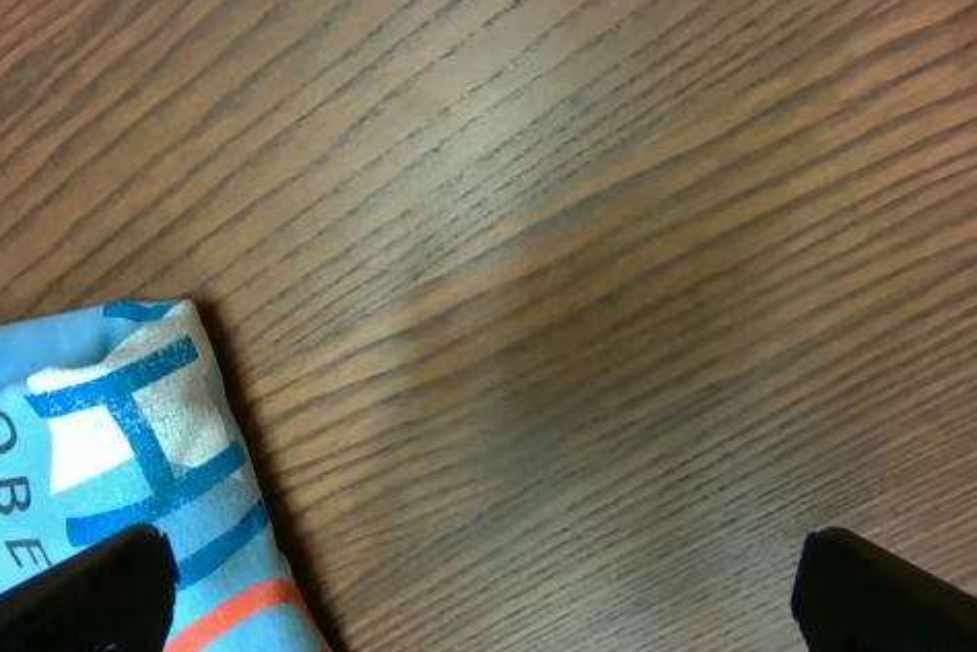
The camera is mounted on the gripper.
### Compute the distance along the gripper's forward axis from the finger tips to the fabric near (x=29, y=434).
roughly 3.1 inches

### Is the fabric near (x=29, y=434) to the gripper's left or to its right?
left

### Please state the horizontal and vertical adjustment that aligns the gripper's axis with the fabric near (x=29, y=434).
4.9 inches left, 1.3 inches down

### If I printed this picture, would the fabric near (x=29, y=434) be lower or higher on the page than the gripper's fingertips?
higher

